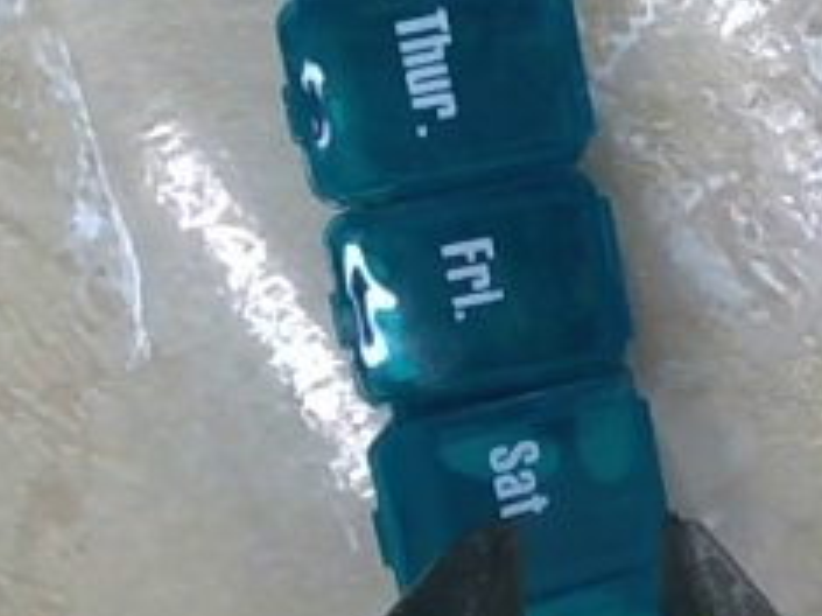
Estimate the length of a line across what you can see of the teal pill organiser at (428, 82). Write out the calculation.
Actual size ≈ 4.0 cm
Edge pixels: (286, 111), (578, 55)
Size in the image = √((578 - 286)² + (111 - 55)²) = 297 px
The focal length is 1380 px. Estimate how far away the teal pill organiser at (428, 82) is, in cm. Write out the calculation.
Distance from the camera = focal length × actual size / size in the image = 1380 × 4.0 / 297 = 18.6 cm
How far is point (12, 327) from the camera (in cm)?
21.5
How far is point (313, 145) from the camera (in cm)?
18.7
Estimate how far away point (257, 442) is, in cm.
21.9
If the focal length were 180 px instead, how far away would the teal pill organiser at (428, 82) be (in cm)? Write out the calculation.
Distance from the camera = focal length × actual size / size in the image = 180 × 4.0 / 297 = 2.4 cm
